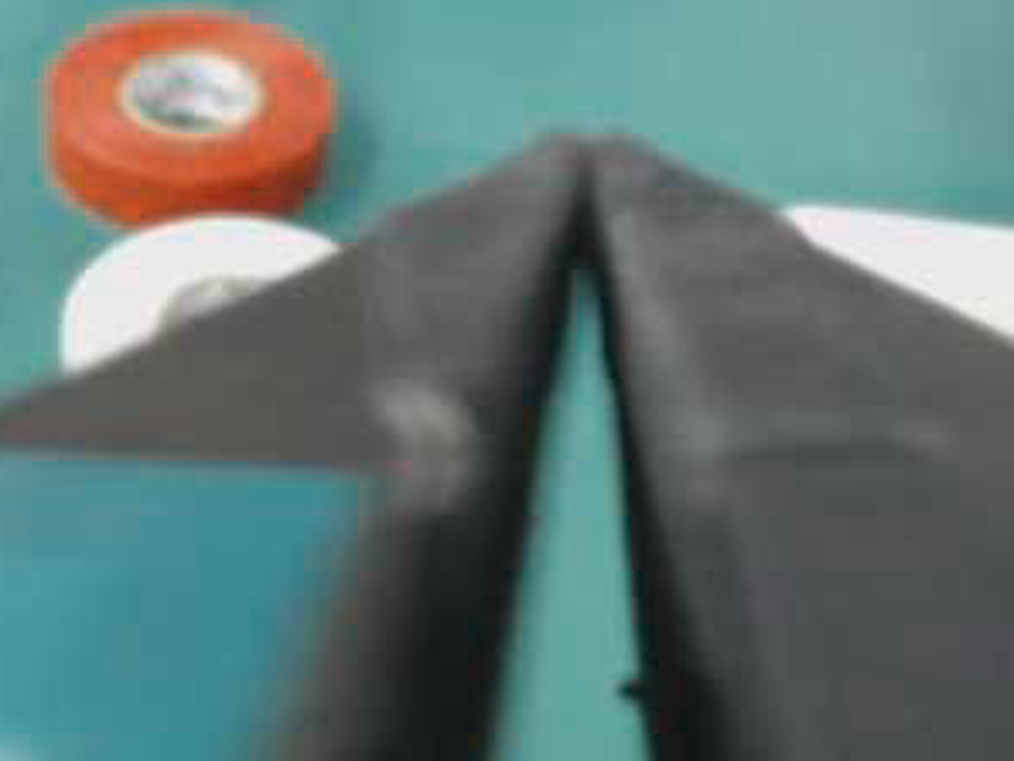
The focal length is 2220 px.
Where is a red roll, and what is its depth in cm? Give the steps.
Pixel: (179, 110)
Edge pixels: (49, 117), (332, 117)
Apparent span = 332 − 49 = 283 px
True span ≈ 7.1 cm
Distance = focal length × true span ÷ apparent span = 2220 × 7.1 ÷ 283 = 55.7 cm
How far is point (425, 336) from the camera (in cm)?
10.6
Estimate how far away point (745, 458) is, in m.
0.09
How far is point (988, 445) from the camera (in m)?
0.09
